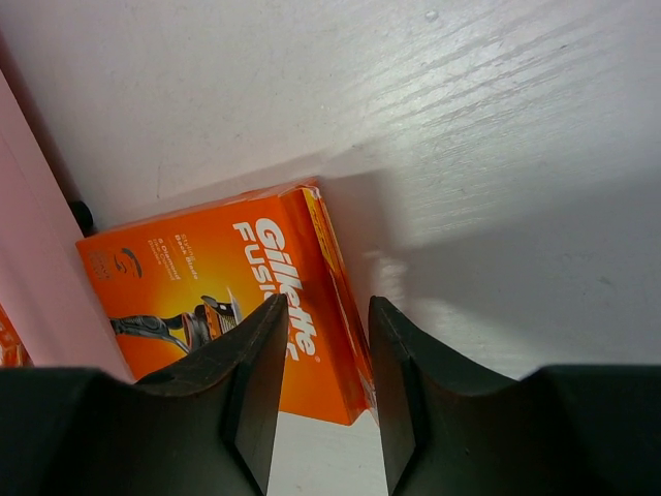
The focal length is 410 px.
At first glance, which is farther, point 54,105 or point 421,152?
point 54,105

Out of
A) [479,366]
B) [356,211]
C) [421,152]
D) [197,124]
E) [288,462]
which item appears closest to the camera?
[479,366]

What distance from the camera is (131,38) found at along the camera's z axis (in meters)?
0.189

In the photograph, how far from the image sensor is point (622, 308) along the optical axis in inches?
4.61

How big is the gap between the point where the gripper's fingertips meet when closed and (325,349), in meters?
0.021

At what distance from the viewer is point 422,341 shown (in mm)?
96

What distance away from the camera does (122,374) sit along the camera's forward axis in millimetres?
269

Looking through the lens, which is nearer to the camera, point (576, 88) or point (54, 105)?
point (576, 88)

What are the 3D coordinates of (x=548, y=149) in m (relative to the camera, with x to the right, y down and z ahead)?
(0.062, -0.027, 0.113)

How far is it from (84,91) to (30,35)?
5.2 cm

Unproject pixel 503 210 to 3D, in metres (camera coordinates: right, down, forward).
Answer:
(0.054, -0.011, 0.126)

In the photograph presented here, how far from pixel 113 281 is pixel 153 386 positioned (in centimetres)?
19.0

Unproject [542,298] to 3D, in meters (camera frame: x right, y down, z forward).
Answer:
(0.068, 0.016, 0.129)

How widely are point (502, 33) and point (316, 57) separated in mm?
61

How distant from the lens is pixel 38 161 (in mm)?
247

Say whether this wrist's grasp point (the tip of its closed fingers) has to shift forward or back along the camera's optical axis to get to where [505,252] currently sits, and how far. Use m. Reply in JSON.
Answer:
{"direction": "back", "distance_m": 0.020}

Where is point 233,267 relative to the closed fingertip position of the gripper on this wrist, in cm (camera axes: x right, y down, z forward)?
(-3.6, -1.0, 1.7)

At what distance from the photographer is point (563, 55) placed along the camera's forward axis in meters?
0.104

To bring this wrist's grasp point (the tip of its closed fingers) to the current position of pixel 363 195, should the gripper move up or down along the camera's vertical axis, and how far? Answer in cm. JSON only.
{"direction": "up", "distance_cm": 3.8}

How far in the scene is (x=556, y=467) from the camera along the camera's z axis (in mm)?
31

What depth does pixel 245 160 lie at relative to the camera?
0.177 metres

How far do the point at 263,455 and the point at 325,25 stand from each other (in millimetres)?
133

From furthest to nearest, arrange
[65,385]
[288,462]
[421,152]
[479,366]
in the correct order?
[288,462], [421,152], [479,366], [65,385]

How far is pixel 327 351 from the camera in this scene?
0.154 meters

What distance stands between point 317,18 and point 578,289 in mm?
121

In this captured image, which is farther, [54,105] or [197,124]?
[54,105]

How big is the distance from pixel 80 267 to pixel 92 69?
0.390ft
